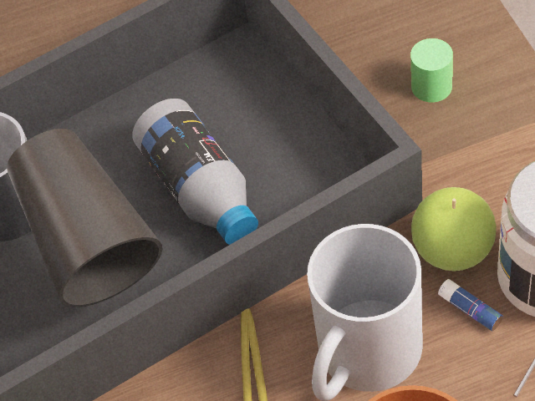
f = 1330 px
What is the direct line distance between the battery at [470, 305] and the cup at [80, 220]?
29.4 cm.
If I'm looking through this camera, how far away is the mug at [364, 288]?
99.6 cm.
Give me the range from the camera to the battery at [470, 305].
98.9 cm.
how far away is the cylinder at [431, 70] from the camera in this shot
108.2 cm.
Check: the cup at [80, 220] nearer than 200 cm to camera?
Yes.
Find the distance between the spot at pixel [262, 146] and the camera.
110.4 cm.
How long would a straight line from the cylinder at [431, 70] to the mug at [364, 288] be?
20.1 cm.
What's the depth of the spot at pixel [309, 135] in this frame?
110.6 cm.
